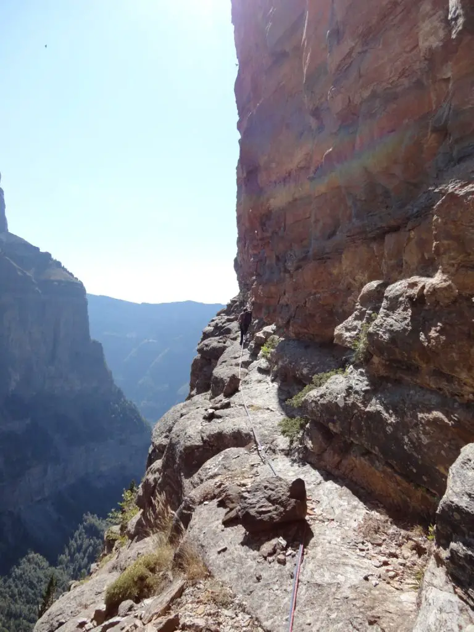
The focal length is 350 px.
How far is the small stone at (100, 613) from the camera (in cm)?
605.9
